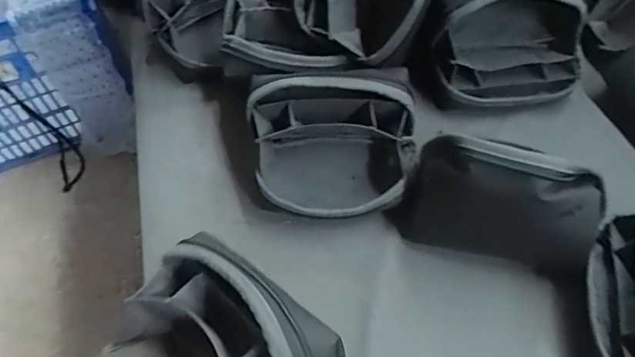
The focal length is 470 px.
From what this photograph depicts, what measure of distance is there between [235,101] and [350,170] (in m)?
0.184

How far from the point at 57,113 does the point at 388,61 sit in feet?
4.980

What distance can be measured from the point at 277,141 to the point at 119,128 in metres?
1.237

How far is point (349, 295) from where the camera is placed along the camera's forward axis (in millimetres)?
481

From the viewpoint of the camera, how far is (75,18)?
4.445 ft

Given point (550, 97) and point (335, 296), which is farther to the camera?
point (550, 97)

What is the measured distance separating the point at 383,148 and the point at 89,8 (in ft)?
3.950

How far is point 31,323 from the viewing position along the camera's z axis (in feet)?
4.440

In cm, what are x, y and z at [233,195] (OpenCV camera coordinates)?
(-9.2, 1.9, 52.3)

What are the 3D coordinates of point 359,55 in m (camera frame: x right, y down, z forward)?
(0.044, -0.129, 0.497)

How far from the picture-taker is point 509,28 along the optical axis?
1.888 feet

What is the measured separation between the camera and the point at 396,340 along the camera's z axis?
46.2 cm

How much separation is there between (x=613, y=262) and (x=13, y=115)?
177.2 centimetres

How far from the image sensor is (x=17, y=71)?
148.6 cm

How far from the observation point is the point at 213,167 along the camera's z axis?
54.5cm

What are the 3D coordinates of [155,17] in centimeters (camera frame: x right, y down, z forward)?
(-21.4, -21.3, 62.7)

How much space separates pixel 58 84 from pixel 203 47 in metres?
1.087

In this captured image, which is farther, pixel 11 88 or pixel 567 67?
pixel 11 88

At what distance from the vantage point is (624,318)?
39.0 centimetres

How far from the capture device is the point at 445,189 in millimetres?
417

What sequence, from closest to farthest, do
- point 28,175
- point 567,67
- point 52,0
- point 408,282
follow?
1. point 408,282
2. point 567,67
3. point 52,0
4. point 28,175

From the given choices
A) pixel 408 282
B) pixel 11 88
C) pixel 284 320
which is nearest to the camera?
pixel 284 320

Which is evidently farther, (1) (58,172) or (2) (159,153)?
(1) (58,172)
